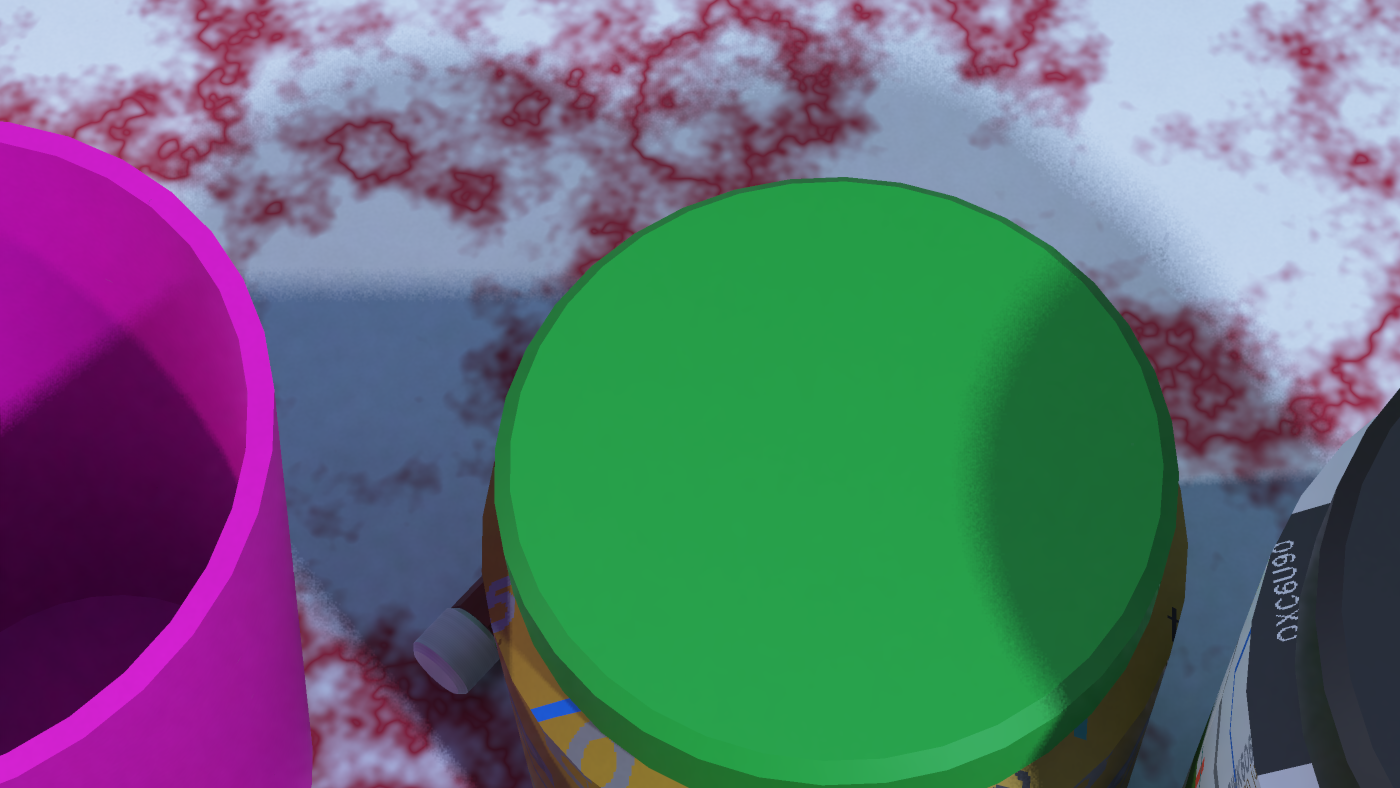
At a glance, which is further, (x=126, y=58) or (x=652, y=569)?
(x=126, y=58)

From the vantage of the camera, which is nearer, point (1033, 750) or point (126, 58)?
point (1033, 750)

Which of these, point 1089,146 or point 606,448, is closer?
point 606,448

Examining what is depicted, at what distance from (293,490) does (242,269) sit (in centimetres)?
4.3

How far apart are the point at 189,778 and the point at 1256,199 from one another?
0.208m

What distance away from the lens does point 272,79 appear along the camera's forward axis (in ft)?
1.436

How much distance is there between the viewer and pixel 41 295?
327 millimetres

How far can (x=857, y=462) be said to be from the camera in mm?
288

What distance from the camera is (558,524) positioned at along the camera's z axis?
28.6 cm

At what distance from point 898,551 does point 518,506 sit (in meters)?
0.043

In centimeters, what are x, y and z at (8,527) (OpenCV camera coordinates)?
(-10.0, 1.9, 36.8)

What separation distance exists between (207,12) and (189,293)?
0.152 metres

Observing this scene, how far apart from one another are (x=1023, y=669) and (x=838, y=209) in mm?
63

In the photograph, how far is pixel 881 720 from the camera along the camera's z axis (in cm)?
27.3

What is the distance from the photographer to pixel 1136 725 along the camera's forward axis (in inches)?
11.69

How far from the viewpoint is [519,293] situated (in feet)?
1.362

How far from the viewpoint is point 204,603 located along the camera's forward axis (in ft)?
0.896

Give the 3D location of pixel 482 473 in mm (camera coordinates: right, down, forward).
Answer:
(-34, 13, 399)

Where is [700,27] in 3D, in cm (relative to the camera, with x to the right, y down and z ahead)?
(0.0, -6.4, 44.0)

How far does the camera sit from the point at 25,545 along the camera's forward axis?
14.67 inches
